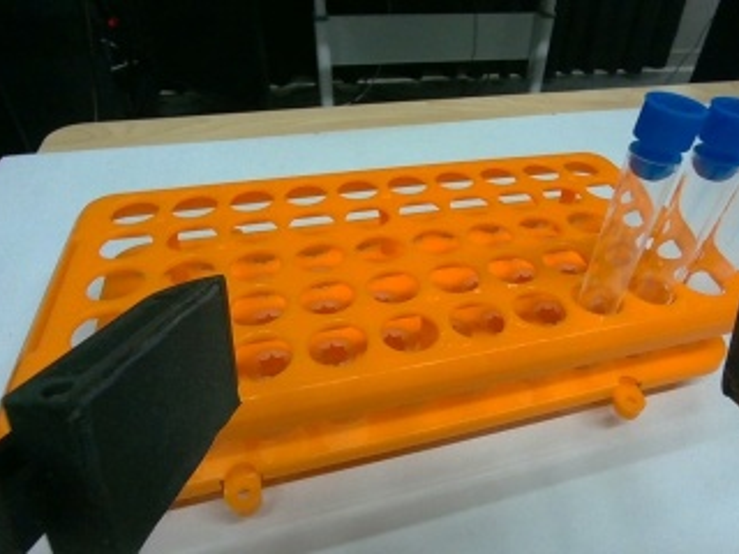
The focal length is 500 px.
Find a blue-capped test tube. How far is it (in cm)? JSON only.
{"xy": [670, 116], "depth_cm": 12.6}
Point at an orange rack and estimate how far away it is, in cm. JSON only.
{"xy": [419, 340], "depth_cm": 16.5}
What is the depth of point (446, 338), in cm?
15.6
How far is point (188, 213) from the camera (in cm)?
21.1
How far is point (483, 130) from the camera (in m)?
0.40
